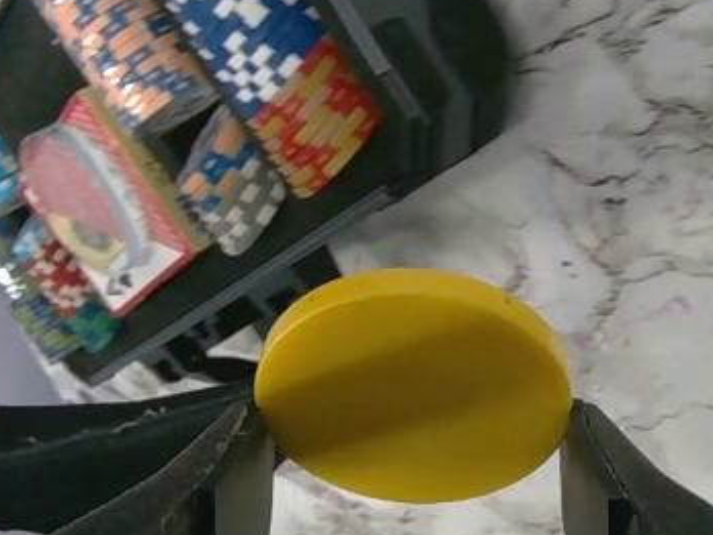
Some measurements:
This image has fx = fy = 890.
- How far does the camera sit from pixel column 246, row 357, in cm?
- 43.8 centimetres.
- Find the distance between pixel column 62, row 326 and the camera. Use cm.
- 43.3 centimetres.
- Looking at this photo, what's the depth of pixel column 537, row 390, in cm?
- 13.5 centimetres.
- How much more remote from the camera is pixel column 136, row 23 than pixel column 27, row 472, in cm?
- 6.0 centimetres.
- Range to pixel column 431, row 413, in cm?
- 14.0 centimetres.
